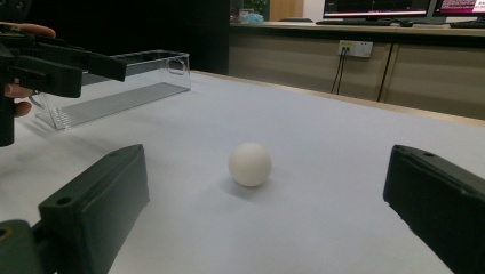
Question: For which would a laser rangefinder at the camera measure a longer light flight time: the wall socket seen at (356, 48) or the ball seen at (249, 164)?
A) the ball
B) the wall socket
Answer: B)

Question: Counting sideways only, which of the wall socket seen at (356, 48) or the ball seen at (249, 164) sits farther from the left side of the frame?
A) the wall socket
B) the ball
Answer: A)

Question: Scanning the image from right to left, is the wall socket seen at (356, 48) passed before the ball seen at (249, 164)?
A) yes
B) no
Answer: A)

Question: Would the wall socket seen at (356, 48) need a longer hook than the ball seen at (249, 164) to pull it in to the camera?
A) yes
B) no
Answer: A)

